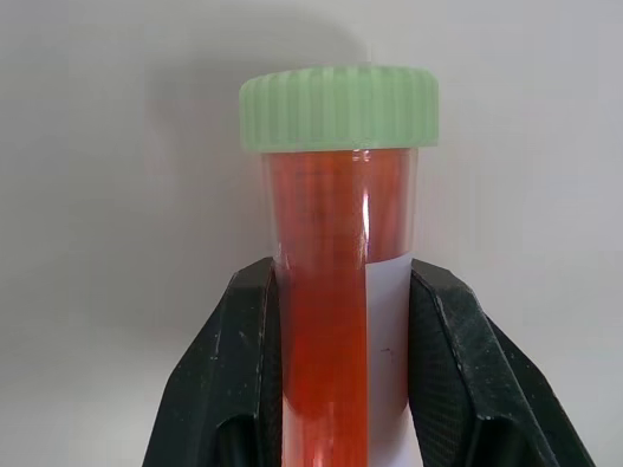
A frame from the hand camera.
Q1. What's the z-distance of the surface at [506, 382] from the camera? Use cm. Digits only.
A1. 6.3

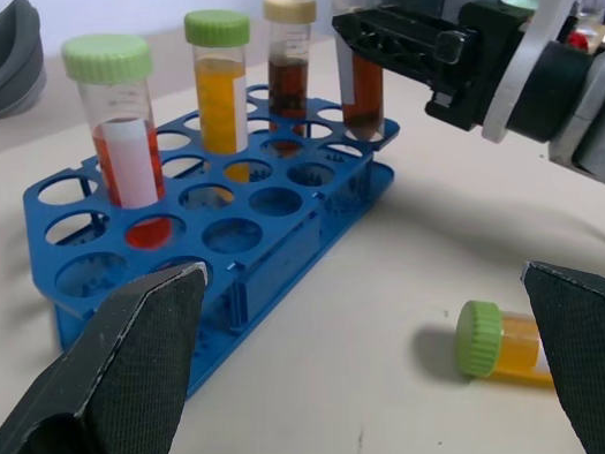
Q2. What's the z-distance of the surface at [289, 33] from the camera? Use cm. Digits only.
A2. 29.2

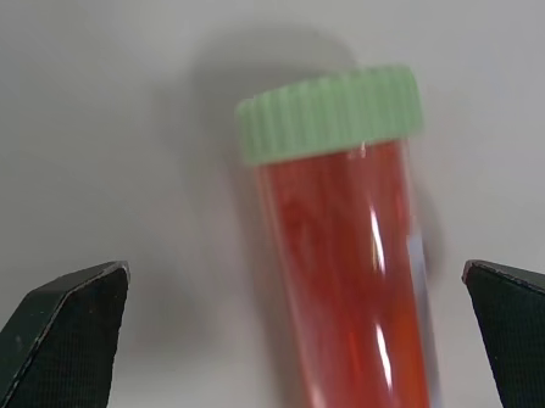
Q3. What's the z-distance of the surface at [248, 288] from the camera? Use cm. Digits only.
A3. 11.2

